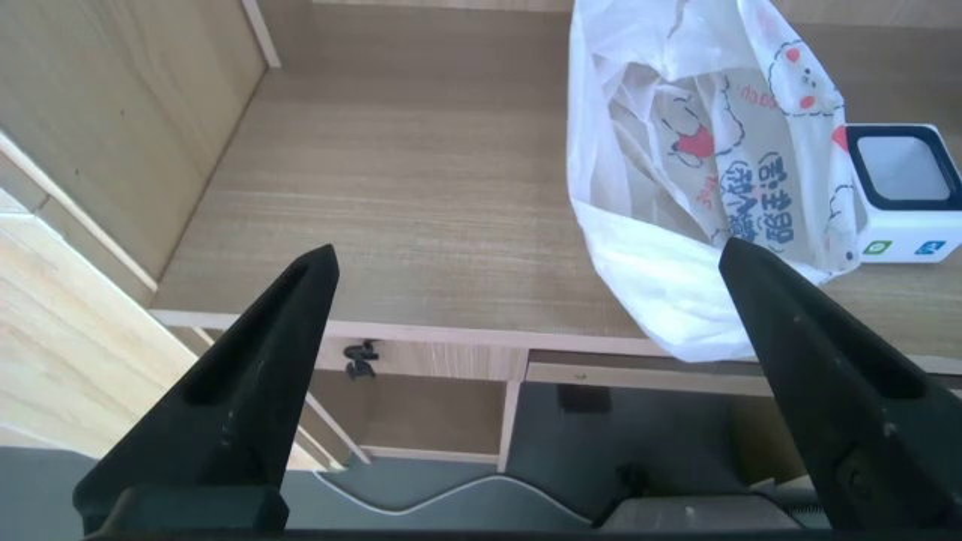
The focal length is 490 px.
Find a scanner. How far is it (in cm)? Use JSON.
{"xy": [902, 190], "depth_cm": 41.1}
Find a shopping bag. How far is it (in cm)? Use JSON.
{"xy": [692, 166], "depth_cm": 49.9}
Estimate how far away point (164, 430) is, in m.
0.074
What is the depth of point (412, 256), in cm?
43.5
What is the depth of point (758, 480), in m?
0.964
